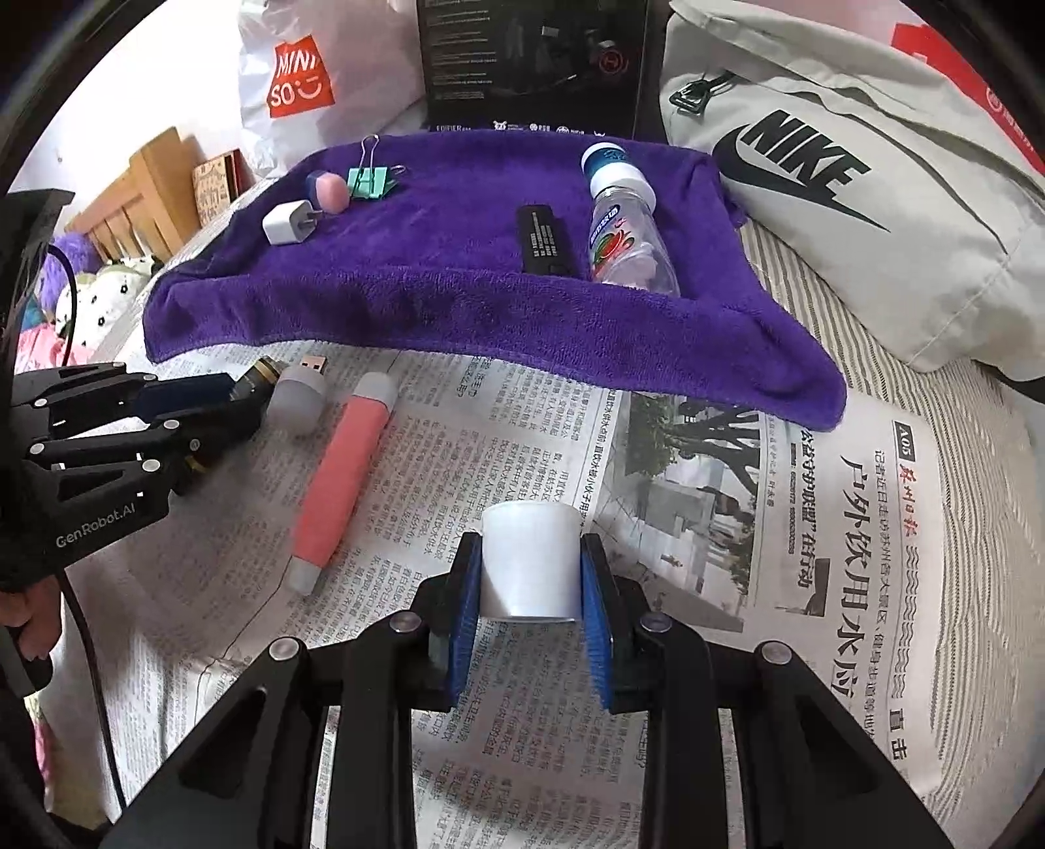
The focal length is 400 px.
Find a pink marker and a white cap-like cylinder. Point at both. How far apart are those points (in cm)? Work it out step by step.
Pink marker: at (328, 505), depth: about 12.3 cm
White cap-like cylinder: at (531, 541), depth: about 10.2 cm
Difference across the image: about 6.9 cm
Depth difference = 12.3 - 10.2 = 2.1 cm
Total distance = sqrt(difference across the image^2 + depth difference^2) = sqrt(6.9^2 + 2.1^2) = 7.2 cm
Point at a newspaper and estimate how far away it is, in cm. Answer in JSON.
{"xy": [752, 526], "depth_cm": 12.8}
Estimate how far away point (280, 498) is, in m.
0.135
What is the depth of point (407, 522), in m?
0.132
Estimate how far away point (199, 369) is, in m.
0.174
